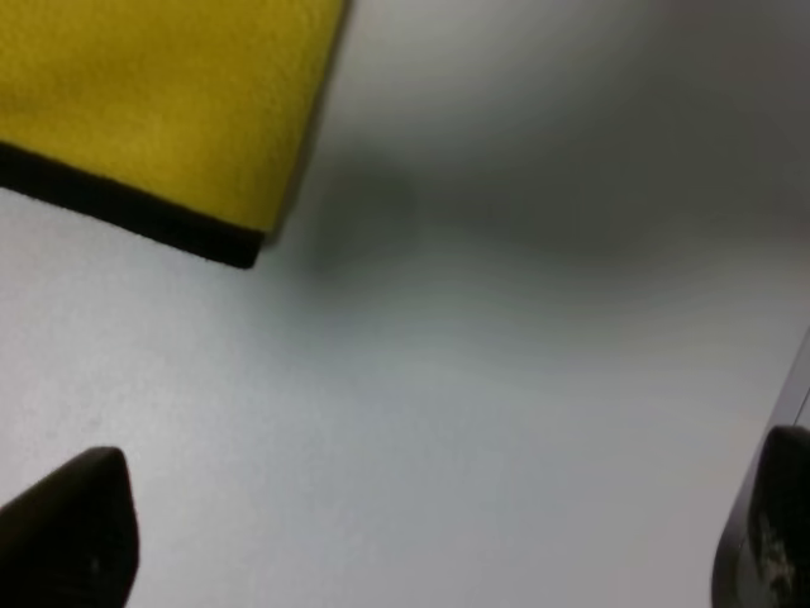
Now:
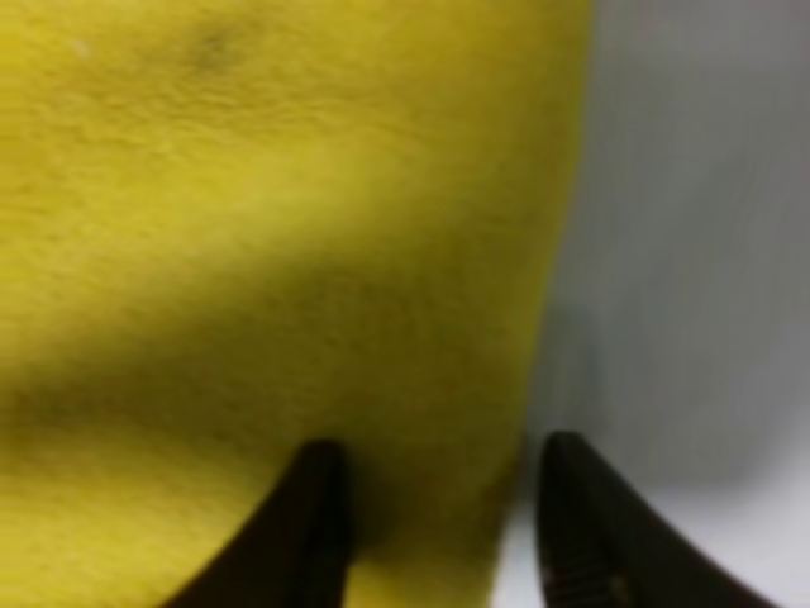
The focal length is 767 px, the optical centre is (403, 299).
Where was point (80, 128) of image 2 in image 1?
out of view
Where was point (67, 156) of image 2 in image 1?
out of view
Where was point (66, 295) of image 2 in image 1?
out of view
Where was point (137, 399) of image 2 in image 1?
out of view
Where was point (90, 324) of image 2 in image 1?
out of view
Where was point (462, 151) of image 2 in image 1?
out of view
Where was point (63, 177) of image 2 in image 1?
out of view
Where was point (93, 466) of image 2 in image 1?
out of view
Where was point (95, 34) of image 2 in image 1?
out of view
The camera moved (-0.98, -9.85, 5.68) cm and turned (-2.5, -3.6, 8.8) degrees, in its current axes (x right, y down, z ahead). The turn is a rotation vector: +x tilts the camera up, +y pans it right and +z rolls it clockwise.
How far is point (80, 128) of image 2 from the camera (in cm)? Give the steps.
Same point in image 1: out of view, so can't triangulate
Estimated depth ≈ 10.9 cm
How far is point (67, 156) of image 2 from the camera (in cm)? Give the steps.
Same point in image 1: out of view, so can't triangulate
Estimated depth ≈ 10.9 cm
